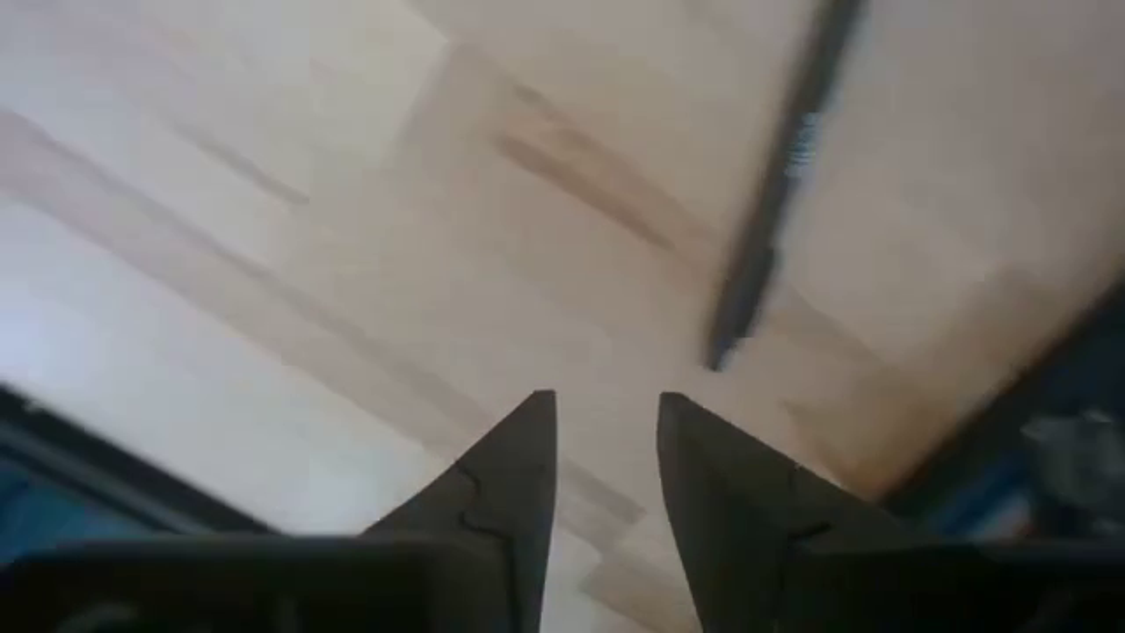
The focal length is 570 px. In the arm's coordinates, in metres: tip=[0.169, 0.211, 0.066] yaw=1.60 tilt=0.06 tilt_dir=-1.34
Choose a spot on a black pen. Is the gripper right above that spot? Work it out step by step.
Black pen: pixel (756, 255)
Going straight down, the gripper lands at: (606, 278)
Gap right in the image ≈ 0.048 m
Gap up in the image ≈ 0.008 m
Image right, in the arm's axes = (cos(yaw), sin(yaw)) = (cos(1.60), sin(1.60)) = (-0.029, 1.000)
Image up, in the arm's axes = (-sin(yaw), cos(yaw)) = (-1.000, -0.029)
Move = gap right × image right + gap up × image up = 0.048 × (-0.029, 1.000) + 0.008 × (-1.000, -0.029) = (-0.009, 0.048) m
Target = tip + move = (0.169, 0.211) + (-0.009, 0.048) = (0.160, 0.259) m
Distance to move = √((-0.009)² + 0.048²) = 0.049 m
Lined up (within 0.02 m)? 0.049 ≥ 0.02, so no
